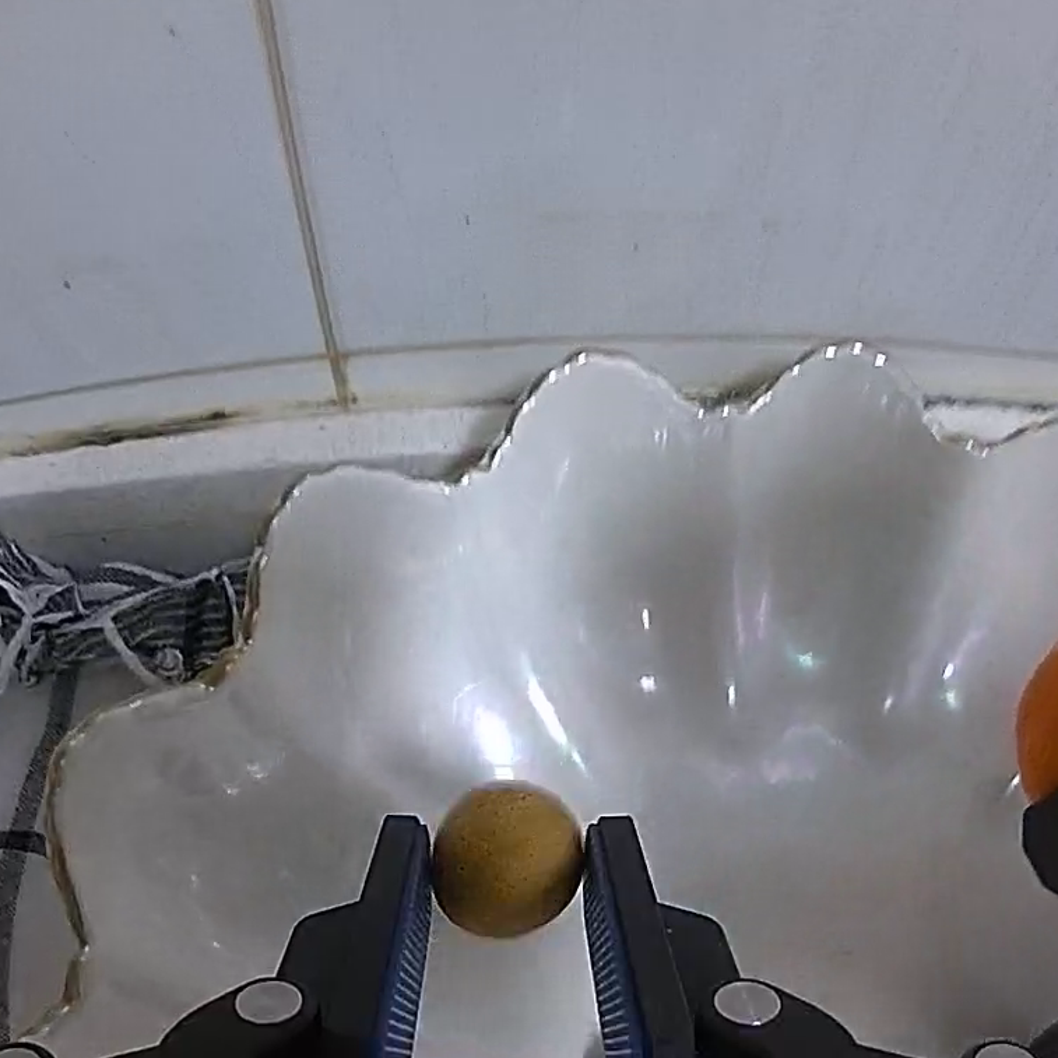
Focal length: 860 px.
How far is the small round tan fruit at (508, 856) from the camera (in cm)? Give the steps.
Real span ≈ 2.2 cm
Opposite edges: (508, 783), (508, 937)
Span in pixels = 937 - 783 = 154 px
Distance from the camera = focal length * real span / span in pixels = 860 * 2.2 / 154 = 12.3 cm
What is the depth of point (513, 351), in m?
0.200
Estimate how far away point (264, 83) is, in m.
0.136
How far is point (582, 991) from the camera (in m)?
0.166
